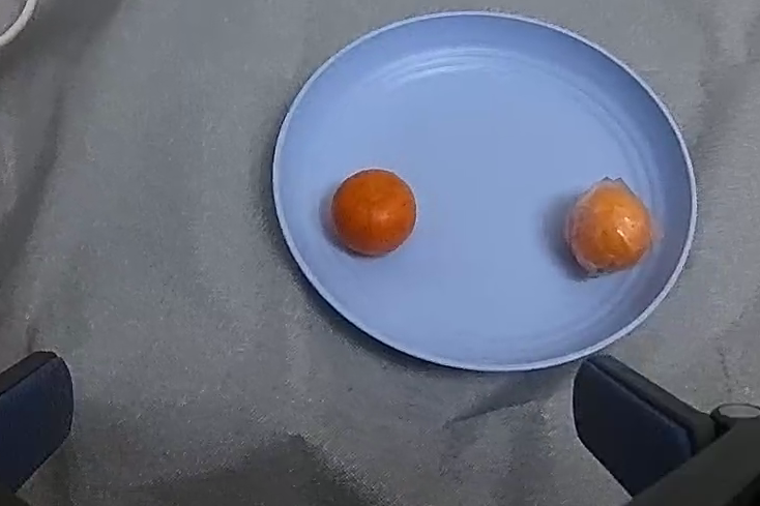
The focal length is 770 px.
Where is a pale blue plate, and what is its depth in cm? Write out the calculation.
Position in the image: (501, 116)
Opposite edges: (275, 157), (693, 226)
Size in pixels = sqrt((693 - 275)^2 + (226 - 157)^2) = 424 px
Actual size: about 20.3 cm
Depth = focal length * actual size / size in pixels = 770 * 20.3 / 424 = 36.9 cm
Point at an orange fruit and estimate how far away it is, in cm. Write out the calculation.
Position in the image: (375, 209)
Opposite edges: (374, 169), (374, 256)
Size in pixels = 256 - 169 = 87 px
Actual size: about 3.9 cm
Depth = focal length * actual size / size in pixels = 770 * 3.9 / 87 = 34.5 cm
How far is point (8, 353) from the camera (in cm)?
29.5
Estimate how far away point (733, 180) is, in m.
0.364
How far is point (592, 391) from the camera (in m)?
0.132
